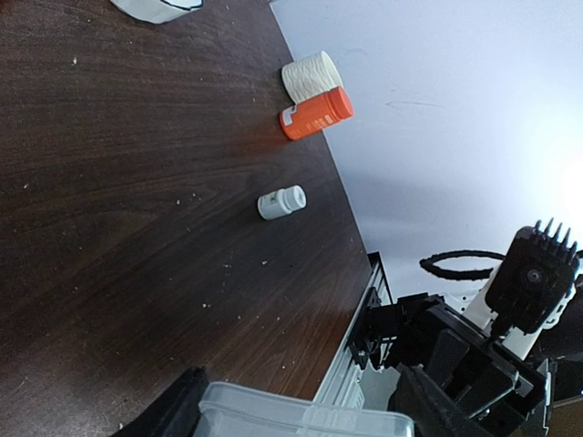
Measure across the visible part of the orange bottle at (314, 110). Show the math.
Physical span ≈ 4.9 cm
Endpoints: (309, 99), (322, 129)
Span in the image = √((322 − 309)² + (129 − 99)²) = 33 px
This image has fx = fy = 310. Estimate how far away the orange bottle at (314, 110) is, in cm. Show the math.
Depth = focal length × physical span ÷ span in the image = 310 × 4.9 ÷ 33 = 46.0 cm
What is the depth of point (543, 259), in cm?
10.8
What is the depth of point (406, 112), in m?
0.614
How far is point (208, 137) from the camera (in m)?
0.304
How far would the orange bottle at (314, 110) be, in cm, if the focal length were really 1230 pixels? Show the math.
Depth = focal length × physical span ÷ span in the image = 1230 × 4.9 ÷ 33 = 182.6 cm
